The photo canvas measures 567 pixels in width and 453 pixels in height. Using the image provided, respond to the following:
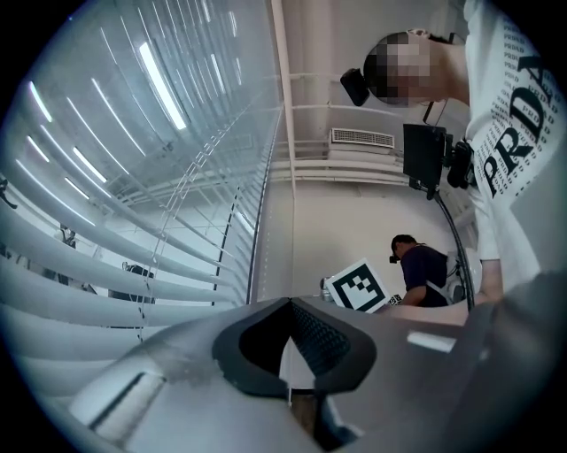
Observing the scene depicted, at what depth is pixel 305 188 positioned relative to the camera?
197.5cm

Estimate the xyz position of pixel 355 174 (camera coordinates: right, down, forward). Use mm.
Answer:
(902, -672, 1550)

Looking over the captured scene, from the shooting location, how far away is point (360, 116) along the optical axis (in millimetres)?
1243

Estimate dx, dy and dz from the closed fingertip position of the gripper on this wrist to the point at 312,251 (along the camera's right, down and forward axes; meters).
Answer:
(0.310, 0.248, 1.457)

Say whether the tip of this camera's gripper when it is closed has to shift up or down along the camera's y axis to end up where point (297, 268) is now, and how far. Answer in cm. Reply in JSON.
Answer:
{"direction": "down", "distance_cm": 43.2}

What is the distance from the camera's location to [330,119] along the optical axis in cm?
133.5

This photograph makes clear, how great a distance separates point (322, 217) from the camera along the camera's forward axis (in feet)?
5.733

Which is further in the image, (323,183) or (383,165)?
(323,183)

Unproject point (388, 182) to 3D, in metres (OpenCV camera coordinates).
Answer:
(1.490, -0.640, 1.613)

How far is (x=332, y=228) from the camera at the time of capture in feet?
5.482

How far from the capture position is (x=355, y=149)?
54.09 inches

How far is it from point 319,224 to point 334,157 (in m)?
0.865

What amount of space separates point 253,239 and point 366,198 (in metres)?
2.089

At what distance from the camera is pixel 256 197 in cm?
29.8

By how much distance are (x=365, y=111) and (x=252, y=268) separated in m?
2.028

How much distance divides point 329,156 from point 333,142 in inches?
7.29

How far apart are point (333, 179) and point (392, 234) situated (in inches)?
44.81

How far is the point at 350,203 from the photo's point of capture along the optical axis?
5.940 ft

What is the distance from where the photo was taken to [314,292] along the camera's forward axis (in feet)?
4.520

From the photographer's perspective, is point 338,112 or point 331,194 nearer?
point 338,112

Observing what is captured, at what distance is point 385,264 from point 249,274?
181.9 centimetres

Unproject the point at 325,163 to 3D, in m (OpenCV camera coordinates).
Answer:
(0.478, -0.764, 1.483)

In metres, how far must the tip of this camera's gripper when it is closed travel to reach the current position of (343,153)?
1.727

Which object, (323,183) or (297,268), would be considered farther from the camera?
(323,183)
